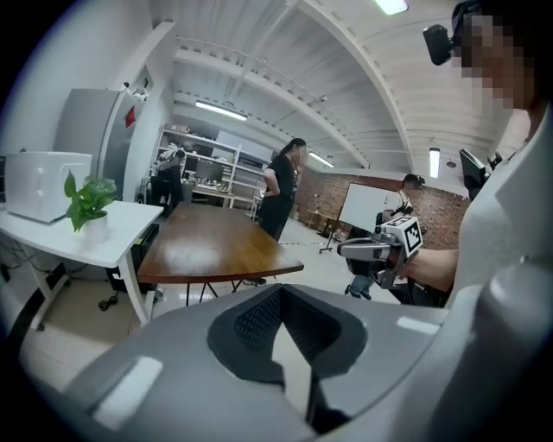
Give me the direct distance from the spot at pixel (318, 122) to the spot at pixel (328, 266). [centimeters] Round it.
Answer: 307 centimeters
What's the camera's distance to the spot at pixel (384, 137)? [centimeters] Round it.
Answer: 219 centimeters
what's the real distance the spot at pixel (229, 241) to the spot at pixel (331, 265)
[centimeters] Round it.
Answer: 245 centimeters
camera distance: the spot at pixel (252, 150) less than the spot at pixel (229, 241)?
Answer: no
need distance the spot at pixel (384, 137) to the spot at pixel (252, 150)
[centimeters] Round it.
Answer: 398 centimeters
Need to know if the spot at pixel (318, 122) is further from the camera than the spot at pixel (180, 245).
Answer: yes
